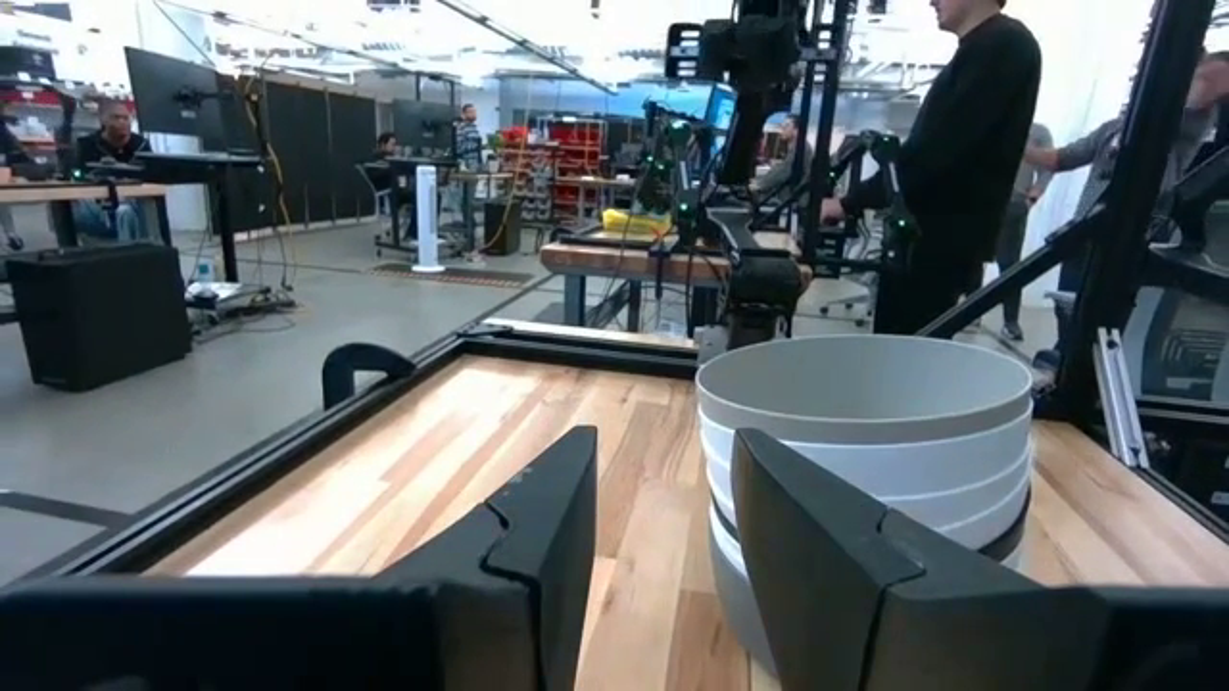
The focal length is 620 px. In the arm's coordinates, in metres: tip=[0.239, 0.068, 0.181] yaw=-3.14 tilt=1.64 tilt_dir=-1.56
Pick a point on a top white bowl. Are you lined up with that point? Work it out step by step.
Top white bowl: at (826, 390)
Where the gripper would land if lowered straight down: below the picture
Error right in the picture ≈ 0.118 m
Error up in the picture ≈ 0.258 m
Picture right, in the arm's axes = (cos(yaw), sin(yaw)) = (cos(-3.14), sin(-3.14)) = (-1.000, -0.002)
Picture up, in the arm's axes = (-sin(yaw), cos(yaw)) = (0.002, -1.000)
Move = error right * picture right + error up * picture up = 0.118 * (-1.000, -0.002) + 0.258 * (0.002, -1.000) = (-0.117, -0.258) m
Goal = tip + move = (0.239, 0.068) + (-0.117, -0.258) = (0.122, -0.190) m
Length of the move = sqrt((-0.117)^2 + (-0.258)^2) = 0.283 m
Lined up (within 0.02 m)? 0.283 >= 0.02, so no
